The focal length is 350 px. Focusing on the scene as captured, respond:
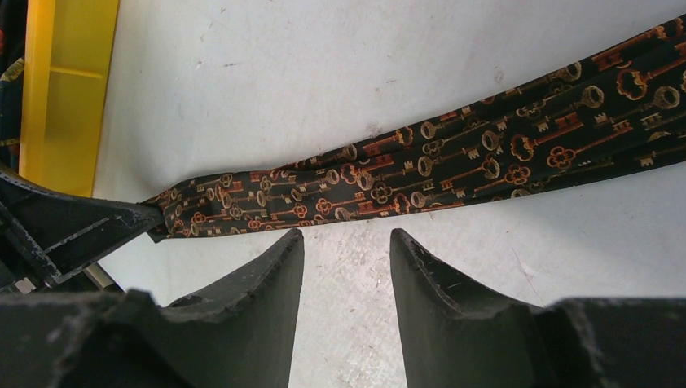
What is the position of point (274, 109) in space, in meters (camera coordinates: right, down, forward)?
(-0.046, -0.057, 0.237)

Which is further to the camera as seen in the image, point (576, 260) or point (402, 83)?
point (402, 83)

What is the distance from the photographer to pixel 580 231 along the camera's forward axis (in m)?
0.161

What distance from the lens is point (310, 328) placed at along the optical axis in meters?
0.248

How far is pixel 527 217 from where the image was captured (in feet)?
0.562

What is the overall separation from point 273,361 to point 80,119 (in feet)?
1.080

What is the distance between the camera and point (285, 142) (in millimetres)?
236

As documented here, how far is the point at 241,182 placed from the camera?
0.246 metres

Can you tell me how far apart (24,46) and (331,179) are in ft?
0.947

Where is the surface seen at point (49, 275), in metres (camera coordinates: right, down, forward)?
(-0.203, 0.056, 0.242)

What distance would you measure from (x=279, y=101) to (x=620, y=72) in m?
0.182

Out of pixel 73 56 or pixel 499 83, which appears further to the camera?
pixel 73 56

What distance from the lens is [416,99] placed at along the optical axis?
0.624 ft

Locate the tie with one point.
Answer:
[455,165]

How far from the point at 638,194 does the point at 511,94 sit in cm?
6.9

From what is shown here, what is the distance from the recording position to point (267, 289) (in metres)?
0.088

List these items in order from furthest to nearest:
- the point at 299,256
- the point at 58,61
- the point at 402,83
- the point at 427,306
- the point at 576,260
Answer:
1. the point at 58,61
2. the point at 402,83
3. the point at 576,260
4. the point at 299,256
5. the point at 427,306

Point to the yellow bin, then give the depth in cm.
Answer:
(68, 104), 29.9 cm

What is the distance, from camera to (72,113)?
0.305m
